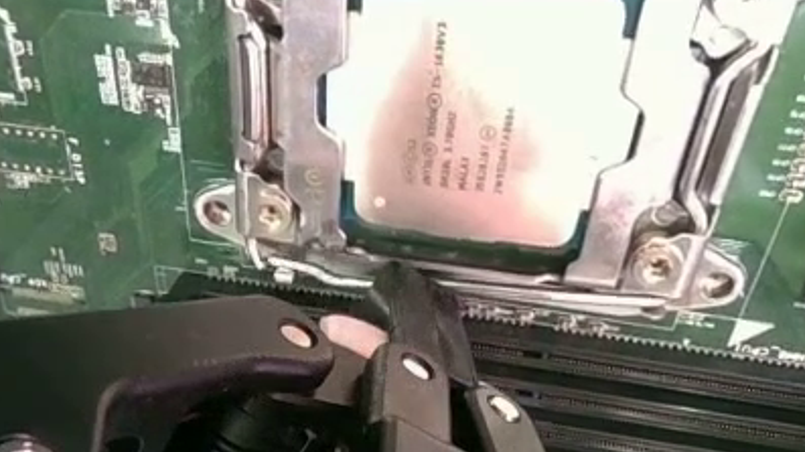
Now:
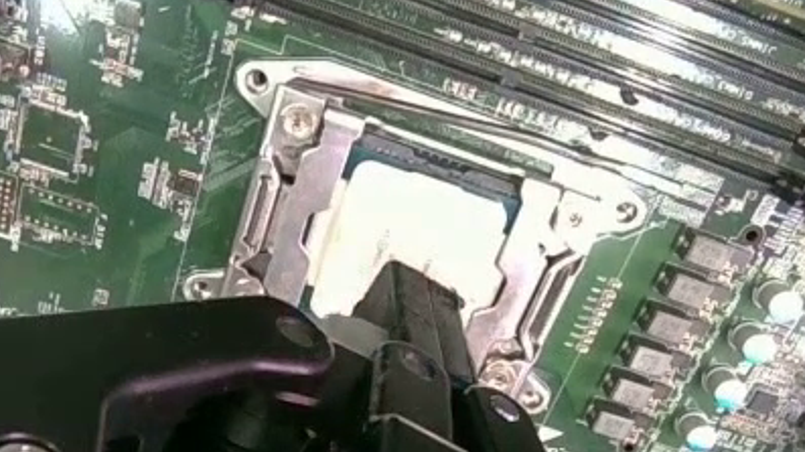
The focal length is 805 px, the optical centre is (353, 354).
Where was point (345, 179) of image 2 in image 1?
[355, 10]
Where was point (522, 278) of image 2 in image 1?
[669, 106]
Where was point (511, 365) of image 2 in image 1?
[675, 243]
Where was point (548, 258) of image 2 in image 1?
[711, 63]
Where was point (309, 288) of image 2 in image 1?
[347, 185]
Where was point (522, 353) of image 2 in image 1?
[689, 222]
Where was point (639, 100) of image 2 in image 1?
out of view
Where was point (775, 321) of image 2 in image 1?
out of view
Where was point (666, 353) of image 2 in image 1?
out of view
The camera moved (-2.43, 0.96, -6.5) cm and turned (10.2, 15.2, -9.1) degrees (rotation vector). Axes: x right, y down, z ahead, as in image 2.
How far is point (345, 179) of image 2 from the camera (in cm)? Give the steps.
Same point in image 1: (355, 10)
Lens distortion: small
Corrected for the turn = (355, 10) rotated by (-10.2, -15.2, 9.1) degrees = (186, 150)
Disparity in x = 186 - 345 = -159 px
Pixels from centre = 186 - 353 = -167 px
Depth = (focal length * move right - pixels from centre * move ahead) / disparity = (805 * (-2.43) - (-167) * (-6.5)) / (-159) = (-1956.15 - 1085.5) / (-159) = -3041.65 / (-159) = 19.1 cm
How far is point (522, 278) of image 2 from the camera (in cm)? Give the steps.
Same point in image 1: (669, 106)
Lens distortion: small
Corrected for the turn = (669, 106) rotated by (-10.2, -15.2, 9.1) degrees = (456, 299)
Disparity in x = 456 - 522 = -66 px
Pixels from centre = 456 - 353 = 103 px
Depth = (focal length * move right - pixels from centre * move ahead) / disparity = (805 * (-2.43) - 103 * (-6.5)) / (-66) = (-1956.15 - (-669.5)) / (-66) = -1286.65 / (-66) = 19.5 cm
